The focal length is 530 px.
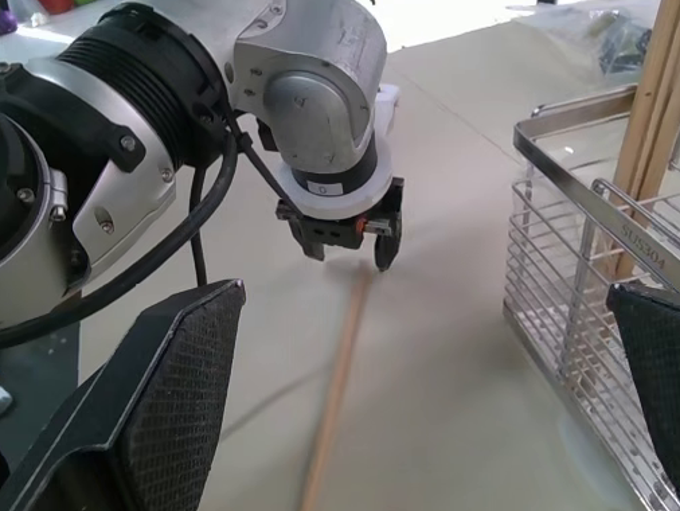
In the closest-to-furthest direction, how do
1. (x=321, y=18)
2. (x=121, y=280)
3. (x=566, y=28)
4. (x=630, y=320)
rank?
(x=630, y=320)
(x=121, y=280)
(x=321, y=18)
(x=566, y=28)

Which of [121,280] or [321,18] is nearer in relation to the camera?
[121,280]

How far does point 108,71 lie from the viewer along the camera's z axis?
0.627 feet

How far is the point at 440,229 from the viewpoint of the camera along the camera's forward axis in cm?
42.0

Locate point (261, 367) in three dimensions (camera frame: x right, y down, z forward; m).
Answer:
(-0.050, 0.071, 0.338)

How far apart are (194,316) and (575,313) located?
0.754 ft

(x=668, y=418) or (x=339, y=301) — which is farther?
(x=339, y=301)

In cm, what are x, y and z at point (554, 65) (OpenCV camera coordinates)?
(25.7, -22.8, 63.4)

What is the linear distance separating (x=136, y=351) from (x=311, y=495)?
0.732 ft

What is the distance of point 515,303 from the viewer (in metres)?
0.334

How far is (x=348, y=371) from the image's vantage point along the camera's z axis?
0.324 metres

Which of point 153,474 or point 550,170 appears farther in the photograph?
point 550,170

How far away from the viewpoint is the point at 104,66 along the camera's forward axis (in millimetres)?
192

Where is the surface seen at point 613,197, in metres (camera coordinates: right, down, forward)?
(0.126, -0.027, 0.243)

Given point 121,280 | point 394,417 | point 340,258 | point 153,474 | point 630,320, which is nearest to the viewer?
point 153,474

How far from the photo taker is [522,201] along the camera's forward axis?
296 mm

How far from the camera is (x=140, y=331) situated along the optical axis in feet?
0.244

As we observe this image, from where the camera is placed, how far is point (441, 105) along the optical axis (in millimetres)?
596

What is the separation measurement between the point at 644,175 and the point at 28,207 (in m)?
0.252

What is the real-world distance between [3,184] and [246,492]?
19.3 centimetres

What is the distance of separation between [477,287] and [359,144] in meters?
0.157

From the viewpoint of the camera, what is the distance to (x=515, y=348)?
0.319 m

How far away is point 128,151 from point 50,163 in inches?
0.99
